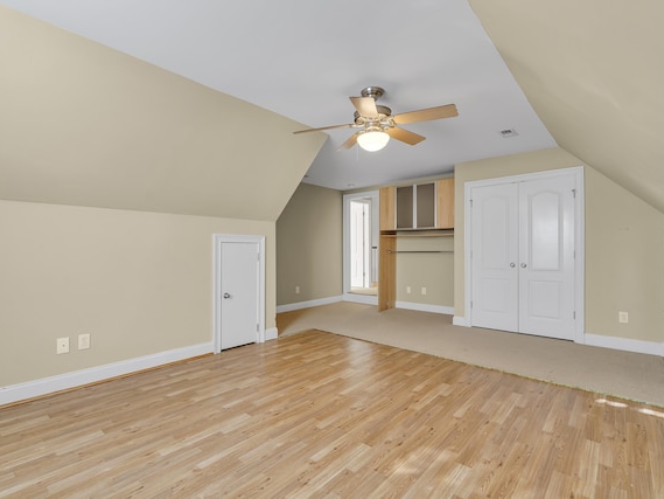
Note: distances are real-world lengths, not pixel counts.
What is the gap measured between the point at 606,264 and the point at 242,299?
4518 mm

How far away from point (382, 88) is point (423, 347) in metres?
2.99

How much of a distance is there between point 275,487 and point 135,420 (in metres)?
1.34

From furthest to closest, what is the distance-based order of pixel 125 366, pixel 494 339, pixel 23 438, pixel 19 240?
pixel 494 339 > pixel 125 366 > pixel 19 240 > pixel 23 438

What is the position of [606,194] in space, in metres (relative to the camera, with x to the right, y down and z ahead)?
(3.33, -0.67, 4.26)

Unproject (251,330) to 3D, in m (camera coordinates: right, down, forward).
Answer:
(-1.06, 1.05, 4.44)

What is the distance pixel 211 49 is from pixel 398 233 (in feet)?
16.8

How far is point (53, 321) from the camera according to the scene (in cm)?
291

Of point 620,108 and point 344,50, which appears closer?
point 620,108

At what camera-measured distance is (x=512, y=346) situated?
429cm

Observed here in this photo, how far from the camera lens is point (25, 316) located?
2770mm

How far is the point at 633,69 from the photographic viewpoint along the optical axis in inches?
49.7

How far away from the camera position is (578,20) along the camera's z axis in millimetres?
1204

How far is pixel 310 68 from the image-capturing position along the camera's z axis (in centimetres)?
253

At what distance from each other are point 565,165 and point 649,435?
328 cm

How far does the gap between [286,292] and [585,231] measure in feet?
15.7

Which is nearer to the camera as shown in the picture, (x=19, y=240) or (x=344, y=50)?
(x=344, y=50)

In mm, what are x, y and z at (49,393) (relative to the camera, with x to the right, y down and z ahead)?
(-2429, 1235, 2876)

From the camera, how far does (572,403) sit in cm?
280

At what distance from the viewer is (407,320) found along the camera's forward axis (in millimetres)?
5758

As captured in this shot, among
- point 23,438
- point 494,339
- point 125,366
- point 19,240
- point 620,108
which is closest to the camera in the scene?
point 620,108

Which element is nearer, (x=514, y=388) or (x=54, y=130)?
(x=54, y=130)

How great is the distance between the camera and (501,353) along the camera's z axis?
4.02 meters
